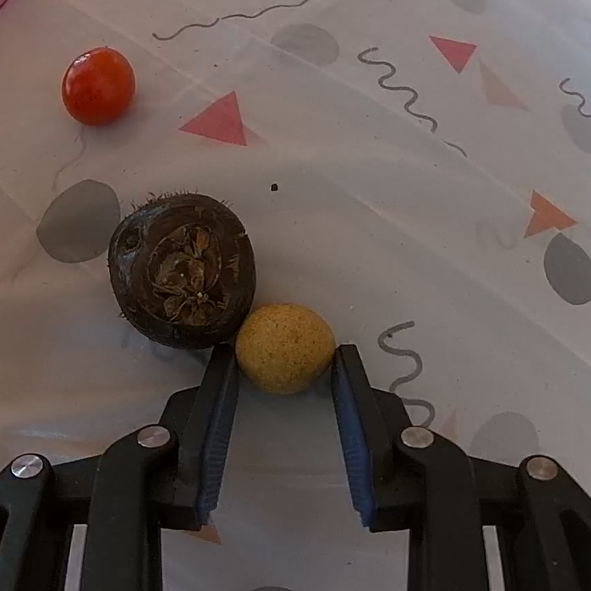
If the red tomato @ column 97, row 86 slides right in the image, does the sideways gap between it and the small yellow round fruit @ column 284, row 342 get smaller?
yes
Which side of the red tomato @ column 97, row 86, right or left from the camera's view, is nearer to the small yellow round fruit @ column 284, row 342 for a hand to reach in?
right
